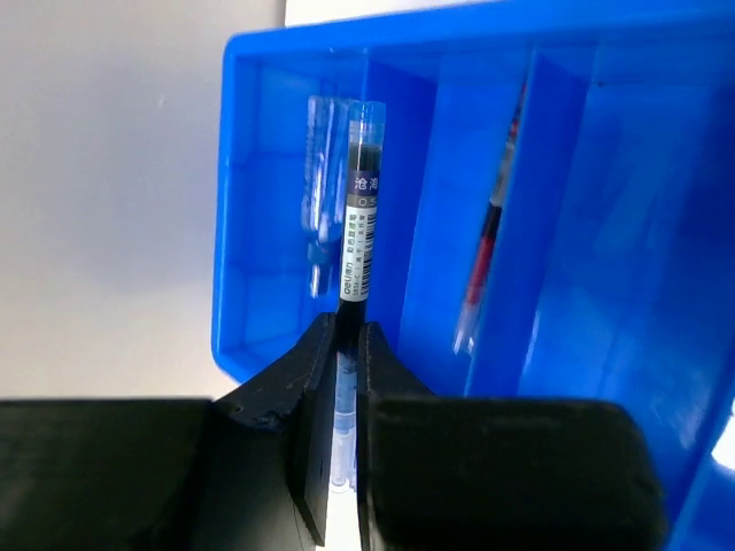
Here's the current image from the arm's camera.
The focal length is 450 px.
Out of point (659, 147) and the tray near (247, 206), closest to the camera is point (659, 147).
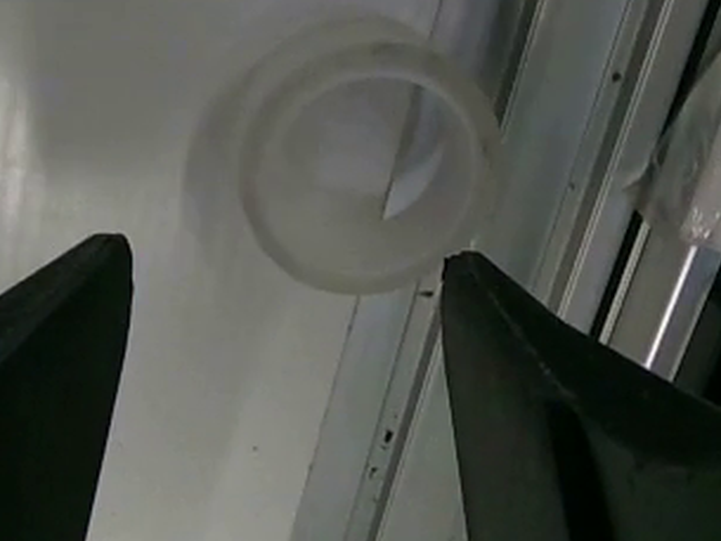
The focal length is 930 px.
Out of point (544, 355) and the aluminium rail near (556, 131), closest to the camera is point (544, 355).
